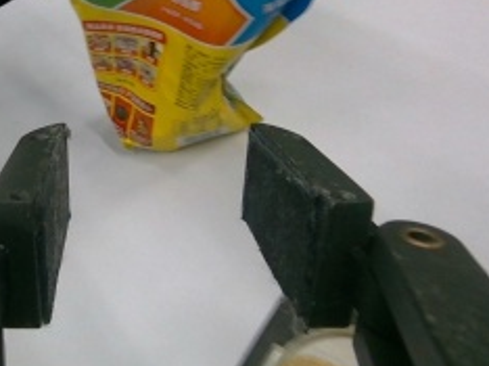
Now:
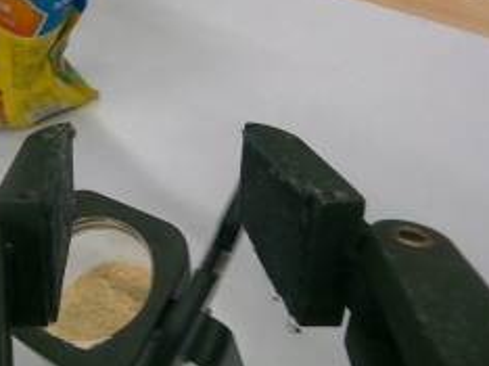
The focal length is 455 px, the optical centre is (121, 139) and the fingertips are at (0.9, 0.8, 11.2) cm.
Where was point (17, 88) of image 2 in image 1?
[181, 107]
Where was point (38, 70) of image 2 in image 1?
[210, 86]
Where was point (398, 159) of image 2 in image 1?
out of view
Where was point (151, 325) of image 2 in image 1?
out of view
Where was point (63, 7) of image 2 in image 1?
[273, 11]
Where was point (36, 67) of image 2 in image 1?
[210, 84]
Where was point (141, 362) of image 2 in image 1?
out of view
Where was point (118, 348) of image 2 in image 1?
out of view
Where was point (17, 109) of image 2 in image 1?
[171, 131]
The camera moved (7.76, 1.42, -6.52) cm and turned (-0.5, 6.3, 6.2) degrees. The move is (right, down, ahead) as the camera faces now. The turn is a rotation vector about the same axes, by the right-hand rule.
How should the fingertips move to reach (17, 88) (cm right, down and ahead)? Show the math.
In image 1: (181, 107)
Lens distortion: small
With the camera's turn undone = (181, 107) rotated by (0.5, -6.3, -6.2) degrees = (127, 100)
Shift in x = 127 - 17 = 110 px
Pixels from centre = 127 - 121 = 6 px
Depth = (focal length * move right - pixels from centre * move ahead) / shift = (455 * 7.76 - 6 * (-6.52)) / 110 = (3530.8 - (-39.12)) / 110 = 3569.92 / 110 = 32.5 cm
Right of the camera = (x - centre x) * depth / focal length = (17 - 121) * 32.5 / 455 = -7.4 cm
Down from the camera = (y - centre y) * depth / focal length = (88 - 139) * 32.5 / 455 = -3.6 cm
Offset = (right, down, depth) - fingertips = (-7.4, -3.6, 32.5) - (0.9, 0.8, 11.2) = (-8.3, -4.4, 21.3) cm
Between the fingers? no
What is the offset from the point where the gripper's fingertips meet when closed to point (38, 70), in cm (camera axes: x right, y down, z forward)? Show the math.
In image 1: (210, 86)
Lens distortion: small
With the camera's turn undone = (210, 86) rotated by (0.5, -6.3, -6.2) degrees = (153, 76)
Shift in x = 153 - 38 = 115 px
Pixels from centre = 153 - 121 = 32 px
Depth = (focal length * move right - pixels from centre * move ahead) / shift = (455 * 7.76 - 32 * (-6.52)) / 115 = (3530.8 - (-208.64)) / 115 = 3739.44 / 115 = 32.5 cm
Right of the camera = (x - centre x) * depth / focal length = (38 - 121) * 32.5 / 455 = -5.9 cm
Down from the camera = (y - centre y) * depth / focal length = (70 - 139) * 32.5 / 455 = -4.9 cm
Offset = (right, down, depth) - fingertips = (-5.9, -4.9, 32.5) - (0.9, 0.8, 11.2) = (-6.8, -5.7, 21.3) cm
Between the fingers? no
